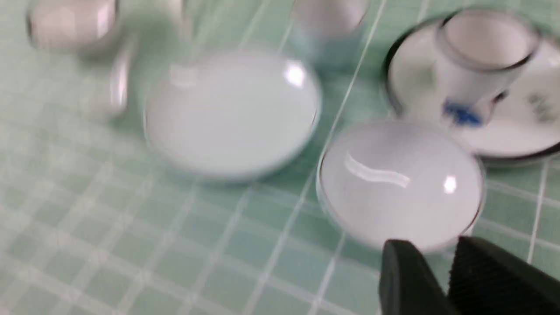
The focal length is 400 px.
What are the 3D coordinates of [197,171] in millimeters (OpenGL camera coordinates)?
(-84, -6, -367)

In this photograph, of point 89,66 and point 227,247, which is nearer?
point 227,247

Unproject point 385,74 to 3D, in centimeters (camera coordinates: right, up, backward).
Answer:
(9.6, 9.0, -39.3)

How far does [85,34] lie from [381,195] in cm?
37.8

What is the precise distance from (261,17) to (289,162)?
7.45 inches

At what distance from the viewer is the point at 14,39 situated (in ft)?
1.523

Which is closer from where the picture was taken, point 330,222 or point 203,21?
point 330,222

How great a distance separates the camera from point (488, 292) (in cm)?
8.9

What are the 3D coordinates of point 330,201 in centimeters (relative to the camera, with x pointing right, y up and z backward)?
(3.4, -3.0, -31.9)

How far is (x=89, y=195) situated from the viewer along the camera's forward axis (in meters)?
0.366

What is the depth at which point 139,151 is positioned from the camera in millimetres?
382

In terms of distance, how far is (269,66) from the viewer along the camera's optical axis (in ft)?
1.348

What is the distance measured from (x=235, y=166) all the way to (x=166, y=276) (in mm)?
110

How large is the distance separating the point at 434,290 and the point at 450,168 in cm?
26.6

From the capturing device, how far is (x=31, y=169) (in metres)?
0.382

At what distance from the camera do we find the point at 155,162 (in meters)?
0.376

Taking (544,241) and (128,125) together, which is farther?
(128,125)

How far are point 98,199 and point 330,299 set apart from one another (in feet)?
0.739

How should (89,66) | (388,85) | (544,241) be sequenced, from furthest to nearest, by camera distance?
1. (89,66)
2. (388,85)
3. (544,241)

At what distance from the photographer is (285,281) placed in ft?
1.059

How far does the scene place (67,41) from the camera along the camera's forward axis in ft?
1.495

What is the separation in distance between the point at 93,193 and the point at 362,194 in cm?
24.4

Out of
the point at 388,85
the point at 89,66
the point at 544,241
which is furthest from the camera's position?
the point at 89,66
